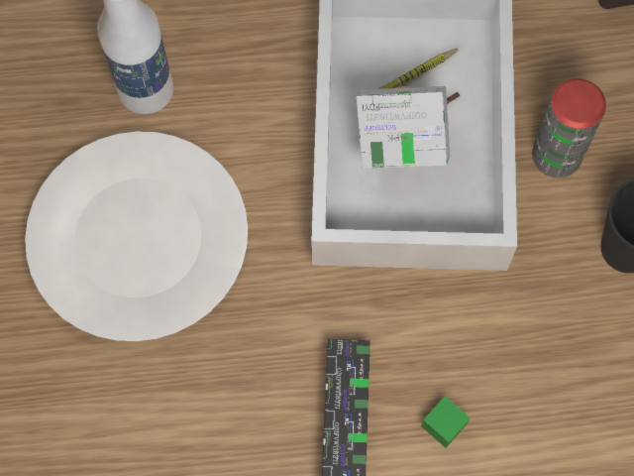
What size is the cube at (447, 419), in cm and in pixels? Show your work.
Actual size ≈ 3.6 cm
Edge pixels: (433, 435), (458, 407)
Size in pixels = √((458 - 433)² + (435 - 407)²) = 38 px
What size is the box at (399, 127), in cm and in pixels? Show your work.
Actual size ≈ 8.7 cm
Edge pixels: (359, 129), (447, 125)
Size in pixels = √((447 - 359)² + (129 - 125)²) = 88 px
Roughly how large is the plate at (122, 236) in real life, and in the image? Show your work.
Actual size ≈ 22.7 cm
Edge pixels: (26, 236), (247, 236)
Size in pixels = 247 - 26 = 221 px
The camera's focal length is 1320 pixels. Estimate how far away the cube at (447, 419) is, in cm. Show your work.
Depth = focal length · actual size / size in pixels = 1320 · 3.6 / 38 = 125.1 cm
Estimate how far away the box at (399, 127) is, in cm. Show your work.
Depth = focal length · actual size / size in pixels = 1320 · 8.7 / 88 = 130.5 cm
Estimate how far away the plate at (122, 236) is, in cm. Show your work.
Depth = focal length · actual size / size in pixels = 1320 · 22.7 / 221 = 135.6 cm
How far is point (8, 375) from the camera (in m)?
1.32
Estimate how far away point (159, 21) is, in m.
1.45
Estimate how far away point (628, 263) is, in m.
1.31
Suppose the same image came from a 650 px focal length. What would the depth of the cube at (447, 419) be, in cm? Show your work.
Depth = focal length · actual size / size in pixels = 650 · 3.6 / 38 = 61.6 cm
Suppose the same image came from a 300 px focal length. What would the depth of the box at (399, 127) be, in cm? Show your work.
Depth = focal length · actual size / size in pixels = 300 · 8.7 / 88 = 29.7 cm
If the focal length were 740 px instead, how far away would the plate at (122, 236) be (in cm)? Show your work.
Depth = focal length · actual size / size in pixels = 740 · 22.7 / 221 = 76.0 cm
